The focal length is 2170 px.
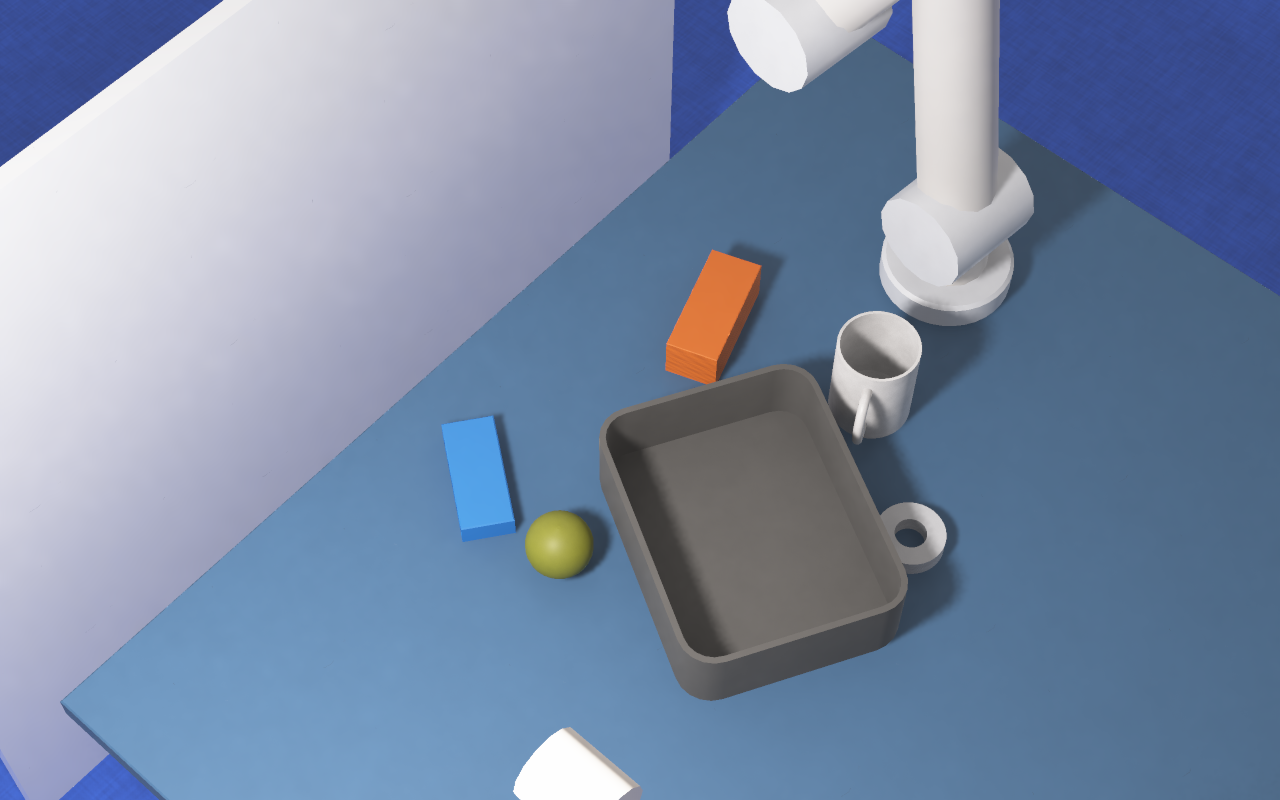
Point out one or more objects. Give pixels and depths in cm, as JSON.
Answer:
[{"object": "ball", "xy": [559, 544], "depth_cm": 206.3}]

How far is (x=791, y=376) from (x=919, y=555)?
21.9 cm

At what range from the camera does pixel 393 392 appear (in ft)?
9.100

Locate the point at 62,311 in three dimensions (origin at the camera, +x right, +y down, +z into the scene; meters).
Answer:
(-0.565, -0.087, 2.120)

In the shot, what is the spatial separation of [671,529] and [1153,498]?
48.5 centimetres

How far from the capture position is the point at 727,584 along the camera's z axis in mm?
2109

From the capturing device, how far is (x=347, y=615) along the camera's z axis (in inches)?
82.31

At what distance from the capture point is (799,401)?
219.1cm

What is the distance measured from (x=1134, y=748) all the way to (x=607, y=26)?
1.123 m

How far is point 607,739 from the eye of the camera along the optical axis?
202.3cm

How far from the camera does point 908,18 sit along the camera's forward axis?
343.0 cm

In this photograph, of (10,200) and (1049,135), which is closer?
(10,200)

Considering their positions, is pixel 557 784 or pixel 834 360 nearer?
pixel 557 784

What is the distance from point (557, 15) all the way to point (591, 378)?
0.525 metres

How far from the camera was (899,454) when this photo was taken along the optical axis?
2.195m

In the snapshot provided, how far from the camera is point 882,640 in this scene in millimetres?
2062

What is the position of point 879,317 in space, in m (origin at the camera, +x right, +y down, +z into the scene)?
(0.239, -0.082, 2.165)
